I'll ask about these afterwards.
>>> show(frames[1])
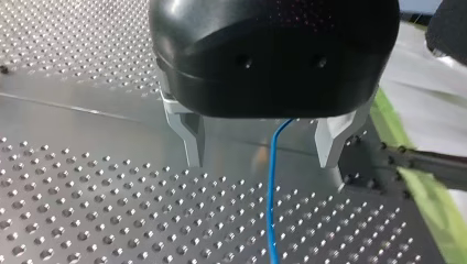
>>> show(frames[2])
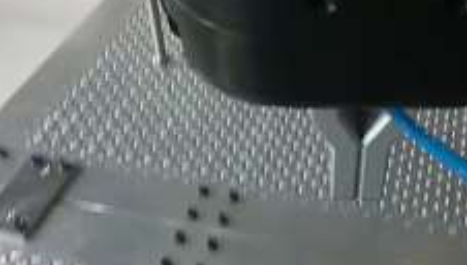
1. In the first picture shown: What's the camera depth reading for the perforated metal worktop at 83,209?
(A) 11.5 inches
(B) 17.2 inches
(A) 11.5 inches
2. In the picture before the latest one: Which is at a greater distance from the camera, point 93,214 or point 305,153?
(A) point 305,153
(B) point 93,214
(A) point 305,153
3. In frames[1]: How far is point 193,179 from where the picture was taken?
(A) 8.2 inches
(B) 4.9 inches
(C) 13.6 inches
(C) 13.6 inches
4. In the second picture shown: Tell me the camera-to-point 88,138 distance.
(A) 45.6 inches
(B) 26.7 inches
(B) 26.7 inches
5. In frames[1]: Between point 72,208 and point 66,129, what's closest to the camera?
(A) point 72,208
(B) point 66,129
(A) point 72,208
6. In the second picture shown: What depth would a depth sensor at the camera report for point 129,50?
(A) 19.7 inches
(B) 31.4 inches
(B) 31.4 inches
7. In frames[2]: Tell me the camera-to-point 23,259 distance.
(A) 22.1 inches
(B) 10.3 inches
(A) 22.1 inches
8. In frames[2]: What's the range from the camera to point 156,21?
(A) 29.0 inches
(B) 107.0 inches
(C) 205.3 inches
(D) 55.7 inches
(A) 29.0 inches
